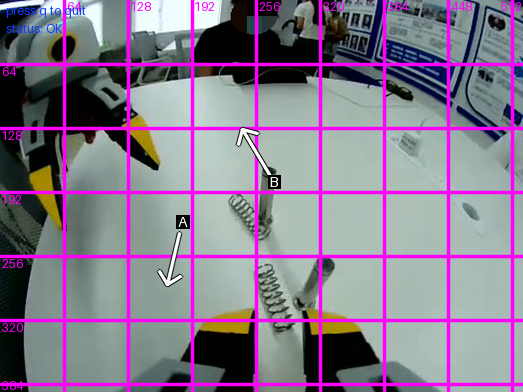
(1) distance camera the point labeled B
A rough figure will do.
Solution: 36 cm
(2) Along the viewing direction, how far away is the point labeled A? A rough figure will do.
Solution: 16 cm
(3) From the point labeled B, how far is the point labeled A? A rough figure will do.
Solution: 27 cm
